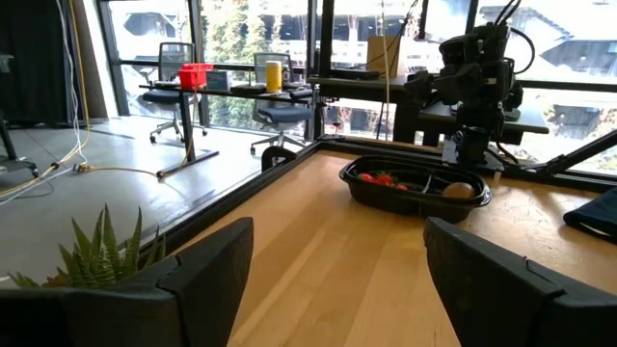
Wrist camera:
With respect to the fingers, the brown fruit at pixel x=459, y=191 is located on the right.
The gripper's remaining advance to be level with the brown fruit at pixel x=459, y=191 is 35.3 cm.
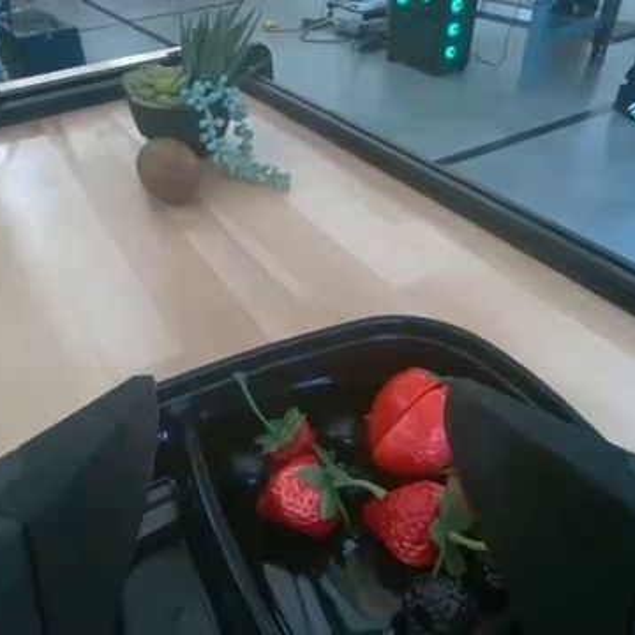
With respect to the fingers, the strawberry at pixel x=410, y=447 is located on the right.
The gripper's remaining advance to be level with the dark berry at pixel x=438, y=602 is 5.5 cm.
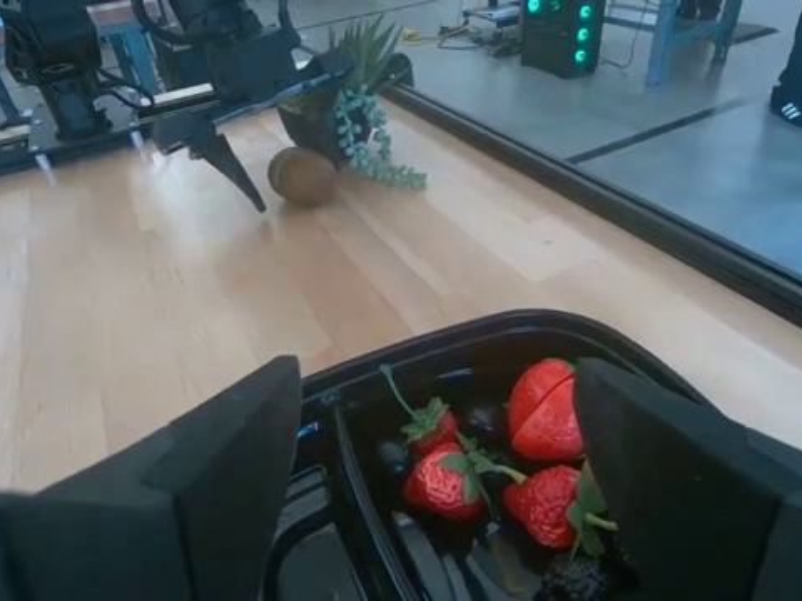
With respect to the fingers, the small red strawberry at pixel x=545, y=428 is located on the right.
The gripper's remaining advance to be level with the small potted plant is 43.8 cm.
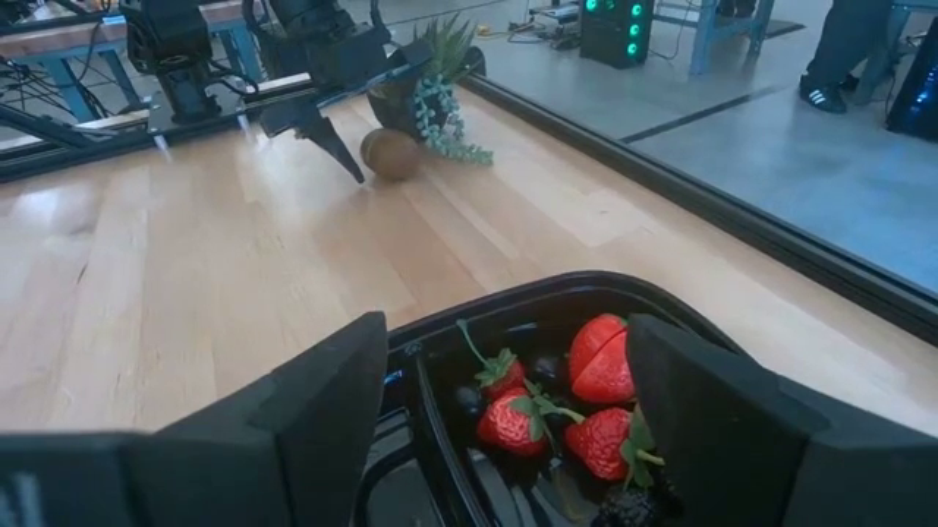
With respect to the fingers, the small red strawberry at pixel x=601, y=375 is located on the right.
The gripper's remaining advance to be level with the small potted plant at pixel x=415, y=104 is 43.9 cm.
